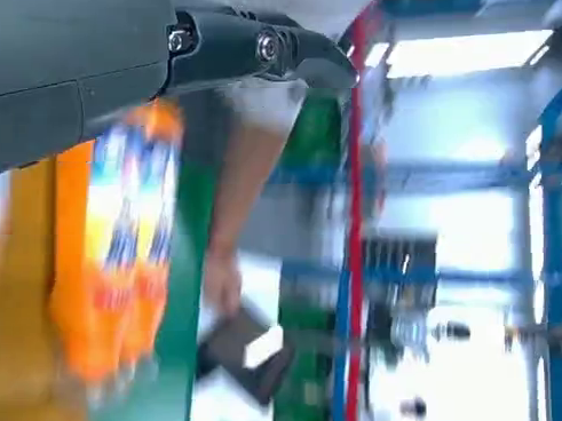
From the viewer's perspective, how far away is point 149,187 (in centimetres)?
46.3

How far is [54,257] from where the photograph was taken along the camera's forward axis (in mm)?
414

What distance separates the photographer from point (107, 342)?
408mm

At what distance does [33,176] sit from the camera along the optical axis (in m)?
0.391

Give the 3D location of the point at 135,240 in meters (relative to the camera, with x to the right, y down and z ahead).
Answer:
(-0.134, 0.028, 0.441)

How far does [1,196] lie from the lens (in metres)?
0.360

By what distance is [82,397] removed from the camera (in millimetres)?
445

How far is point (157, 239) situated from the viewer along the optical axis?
1.591 feet

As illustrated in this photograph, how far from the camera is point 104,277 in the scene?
394mm

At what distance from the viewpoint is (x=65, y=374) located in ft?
1.428
